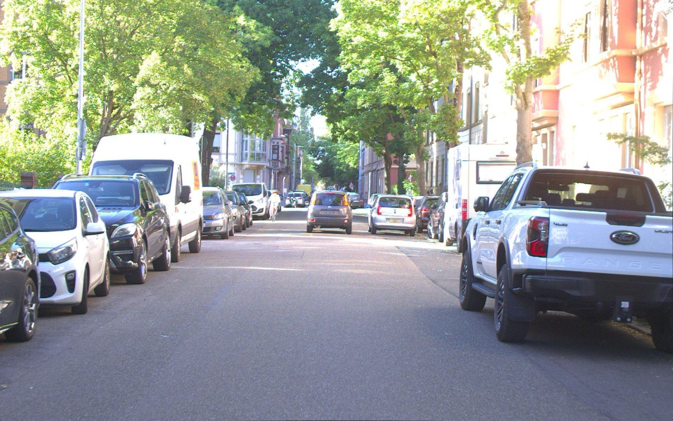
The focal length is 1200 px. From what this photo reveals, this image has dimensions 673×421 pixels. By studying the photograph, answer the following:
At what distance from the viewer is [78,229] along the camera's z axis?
574 inches

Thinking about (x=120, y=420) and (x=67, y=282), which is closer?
(x=120, y=420)

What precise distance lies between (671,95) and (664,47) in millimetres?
1246

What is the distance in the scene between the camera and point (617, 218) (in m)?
11.1

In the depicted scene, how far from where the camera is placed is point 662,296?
1114 centimetres

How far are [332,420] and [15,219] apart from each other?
16.2 feet

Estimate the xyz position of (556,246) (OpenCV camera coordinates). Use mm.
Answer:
(2065, 375, 11163)

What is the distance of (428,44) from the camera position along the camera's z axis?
4240 cm

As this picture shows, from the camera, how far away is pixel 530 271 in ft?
36.8

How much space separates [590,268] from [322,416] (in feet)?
13.2

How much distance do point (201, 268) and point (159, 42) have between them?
20.0 metres

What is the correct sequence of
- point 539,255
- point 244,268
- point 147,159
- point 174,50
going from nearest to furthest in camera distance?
point 539,255, point 244,268, point 147,159, point 174,50

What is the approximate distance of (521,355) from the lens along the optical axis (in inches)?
447

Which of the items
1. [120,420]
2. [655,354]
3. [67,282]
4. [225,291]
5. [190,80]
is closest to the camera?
[120,420]

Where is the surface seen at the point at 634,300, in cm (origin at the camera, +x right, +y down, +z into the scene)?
(279, 87, 1117)

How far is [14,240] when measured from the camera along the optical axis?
11.3 m

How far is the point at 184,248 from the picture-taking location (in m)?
24.1

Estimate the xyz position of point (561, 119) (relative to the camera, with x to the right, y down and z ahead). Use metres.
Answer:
(7.46, -2.84, 39.55)

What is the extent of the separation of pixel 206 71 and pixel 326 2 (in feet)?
109

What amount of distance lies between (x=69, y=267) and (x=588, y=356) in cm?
604

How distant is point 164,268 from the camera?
21.7 metres

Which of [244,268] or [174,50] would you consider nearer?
[244,268]
